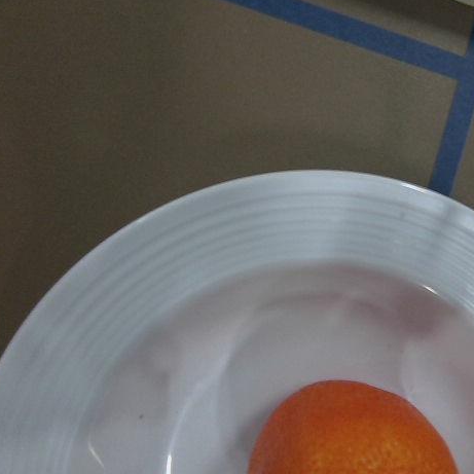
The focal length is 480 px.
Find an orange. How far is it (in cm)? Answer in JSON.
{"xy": [336, 427], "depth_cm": 14.5}
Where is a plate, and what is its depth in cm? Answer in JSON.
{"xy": [261, 286], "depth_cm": 16.2}
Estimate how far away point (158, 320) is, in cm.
15.4
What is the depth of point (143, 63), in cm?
18.0
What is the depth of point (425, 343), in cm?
17.5
